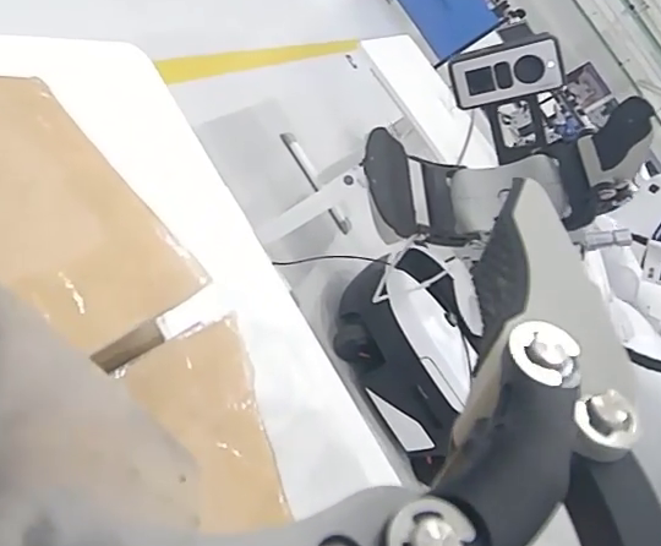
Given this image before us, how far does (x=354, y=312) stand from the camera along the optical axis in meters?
1.985

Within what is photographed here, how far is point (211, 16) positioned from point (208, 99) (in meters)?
0.600

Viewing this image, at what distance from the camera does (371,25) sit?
5.127m

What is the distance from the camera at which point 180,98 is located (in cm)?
189.3

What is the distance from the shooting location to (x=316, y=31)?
12.011 feet

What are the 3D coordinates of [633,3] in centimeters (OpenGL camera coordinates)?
(375.5, 332.0, -736.7)

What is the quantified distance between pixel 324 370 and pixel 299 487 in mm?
136

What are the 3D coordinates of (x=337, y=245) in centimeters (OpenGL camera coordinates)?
(2.7, 11.4, -244.0)

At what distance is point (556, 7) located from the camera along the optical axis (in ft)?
24.905

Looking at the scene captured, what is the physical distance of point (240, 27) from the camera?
263.6 cm

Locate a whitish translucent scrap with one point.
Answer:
(60, 411)

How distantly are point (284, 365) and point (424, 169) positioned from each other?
0.320 meters

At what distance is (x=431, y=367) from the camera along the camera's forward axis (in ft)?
6.111

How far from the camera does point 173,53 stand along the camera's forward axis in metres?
1.977

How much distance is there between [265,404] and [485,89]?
1.073 feet

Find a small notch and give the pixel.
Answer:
[145,339]
